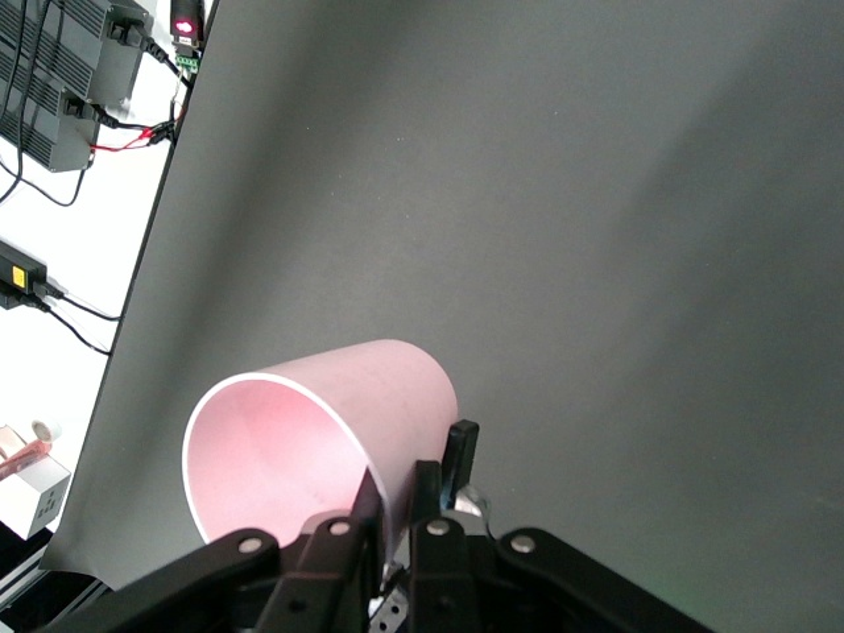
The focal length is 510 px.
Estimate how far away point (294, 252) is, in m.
0.62
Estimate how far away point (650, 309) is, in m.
0.52
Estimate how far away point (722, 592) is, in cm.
61.4
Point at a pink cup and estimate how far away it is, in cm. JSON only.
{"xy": [282, 438], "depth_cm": 20.7}
